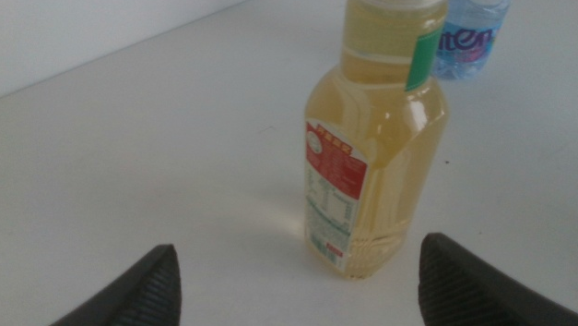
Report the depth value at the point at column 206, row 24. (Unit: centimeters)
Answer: approx. 50.3 centimeters
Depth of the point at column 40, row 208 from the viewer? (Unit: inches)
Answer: approx. 12.8 inches
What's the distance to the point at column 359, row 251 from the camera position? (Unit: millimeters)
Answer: approx. 251 millimeters
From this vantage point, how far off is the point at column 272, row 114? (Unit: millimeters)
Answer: approx. 394 millimeters
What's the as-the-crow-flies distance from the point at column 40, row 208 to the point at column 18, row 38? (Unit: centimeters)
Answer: approx. 19.5 centimeters
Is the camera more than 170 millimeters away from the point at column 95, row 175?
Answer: yep
